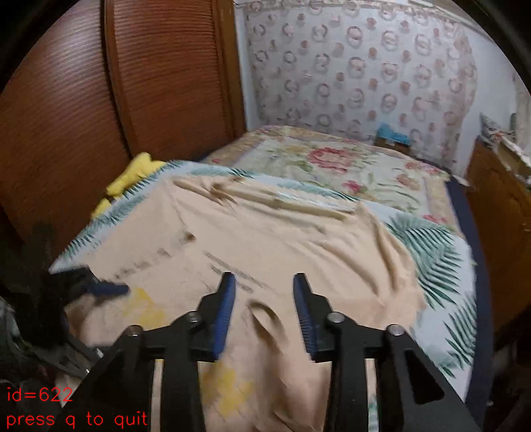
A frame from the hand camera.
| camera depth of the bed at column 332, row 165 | 93.1 centimeters |
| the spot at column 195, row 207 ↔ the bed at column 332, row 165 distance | 81.3 centimeters |
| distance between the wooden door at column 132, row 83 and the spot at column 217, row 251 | 90.0 centimeters |
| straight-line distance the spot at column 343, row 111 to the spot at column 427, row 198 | 127.9 centimeters |
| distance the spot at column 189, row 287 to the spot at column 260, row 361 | 10.5 centimeters |
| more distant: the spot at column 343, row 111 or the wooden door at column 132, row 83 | the spot at column 343, row 111 |
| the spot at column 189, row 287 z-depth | 19.9 centimeters |
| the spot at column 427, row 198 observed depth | 71.5 centimeters |
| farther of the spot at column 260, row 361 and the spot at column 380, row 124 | the spot at column 380, row 124 |
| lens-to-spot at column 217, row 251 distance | 23.1 centimeters |
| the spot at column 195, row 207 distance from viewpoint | 29.4 centimeters |
